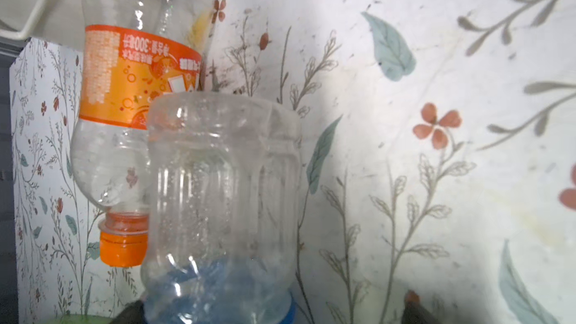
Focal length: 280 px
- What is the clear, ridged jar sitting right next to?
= a bottle with an orange label
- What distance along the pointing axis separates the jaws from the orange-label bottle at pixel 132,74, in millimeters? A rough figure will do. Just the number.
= 69
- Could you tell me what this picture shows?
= A clear plastic jar and a drink bottle with an orange label and cap are seen up close against a pale surface patterned with flowers and leaves.
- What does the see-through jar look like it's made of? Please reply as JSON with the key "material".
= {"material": "plastic"}
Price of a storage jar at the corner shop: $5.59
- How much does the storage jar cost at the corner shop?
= The storage jar costs $5.59.
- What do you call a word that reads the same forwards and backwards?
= A word that reads the same both ways is called a palindrome.
